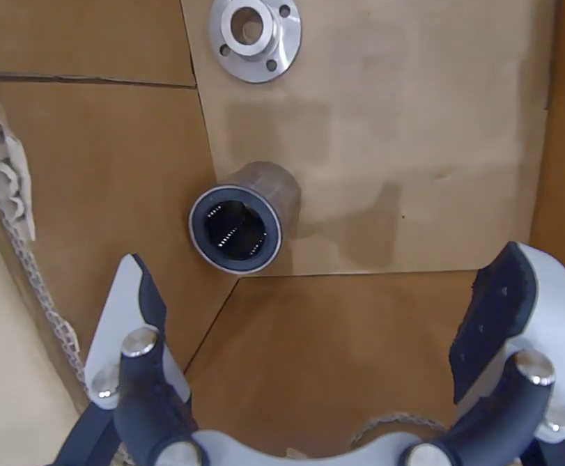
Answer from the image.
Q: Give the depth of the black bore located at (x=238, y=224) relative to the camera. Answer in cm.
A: The camera is 20.0 cm from the black bore located at (x=238, y=224).
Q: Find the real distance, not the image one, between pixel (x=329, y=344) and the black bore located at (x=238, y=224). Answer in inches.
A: My estimate is 3.4 in.
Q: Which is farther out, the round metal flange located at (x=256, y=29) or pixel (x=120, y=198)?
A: That would be the round metal flange located at (x=256, y=29).
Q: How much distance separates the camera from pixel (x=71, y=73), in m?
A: The depth is 0.125 m.
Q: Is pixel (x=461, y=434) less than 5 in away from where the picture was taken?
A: Yes.
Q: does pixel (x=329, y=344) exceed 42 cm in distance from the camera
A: No.
